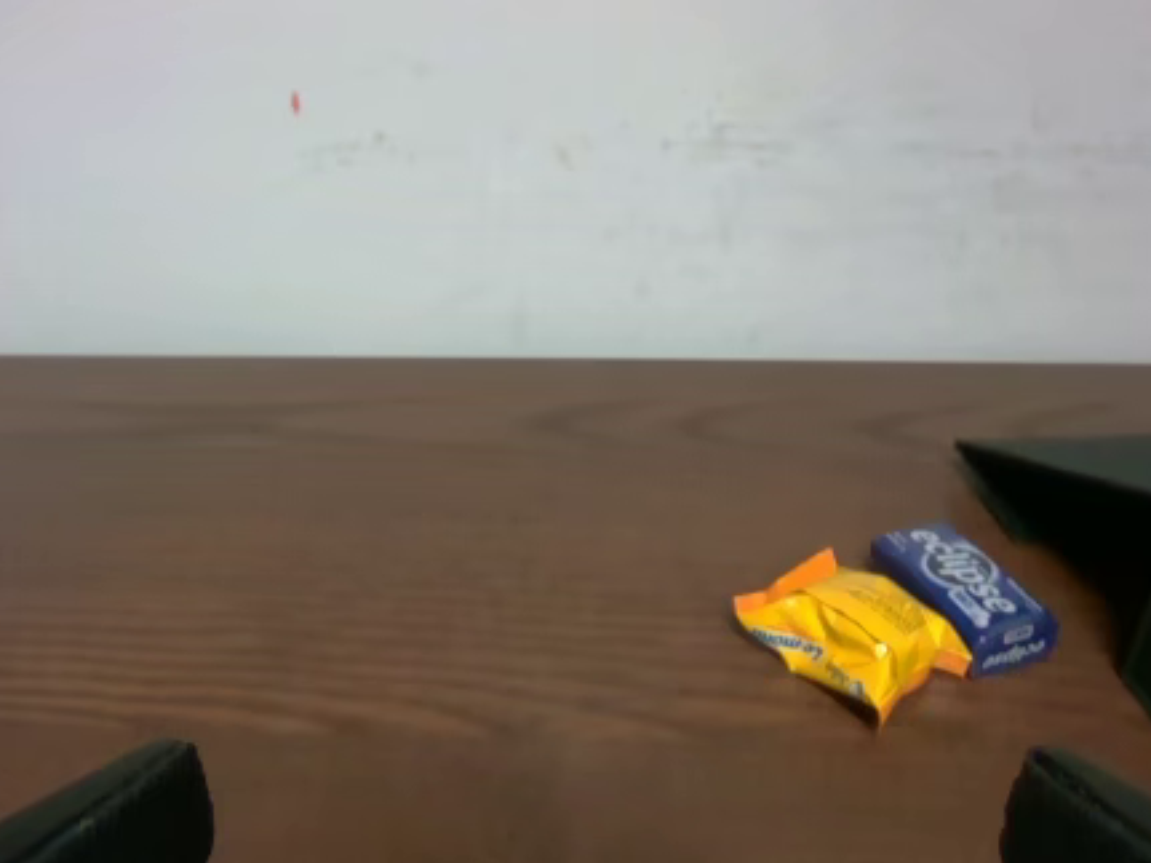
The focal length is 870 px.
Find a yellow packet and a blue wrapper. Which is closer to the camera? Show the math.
Yellow packet: at (845, 626), depth ≈ 33.2 cm
Blue wrapper: at (933, 562), depth ≈ 36.8 cm
Depths: 33.2 < 36.8
Answer: yellow packet
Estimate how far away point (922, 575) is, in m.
0.36
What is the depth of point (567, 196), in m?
0.56
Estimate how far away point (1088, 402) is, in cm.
55.7
